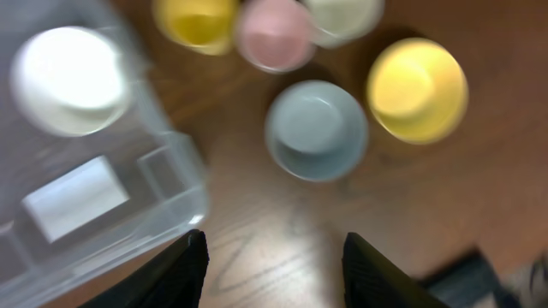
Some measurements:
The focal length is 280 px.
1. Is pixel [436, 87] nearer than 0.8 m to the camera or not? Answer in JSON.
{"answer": true}
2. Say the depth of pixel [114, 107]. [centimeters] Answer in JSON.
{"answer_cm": 34}
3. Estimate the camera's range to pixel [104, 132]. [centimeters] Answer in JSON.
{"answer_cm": 37}
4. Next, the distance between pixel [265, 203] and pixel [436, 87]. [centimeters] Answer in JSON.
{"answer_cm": 28}
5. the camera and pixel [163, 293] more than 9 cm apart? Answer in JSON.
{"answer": false}
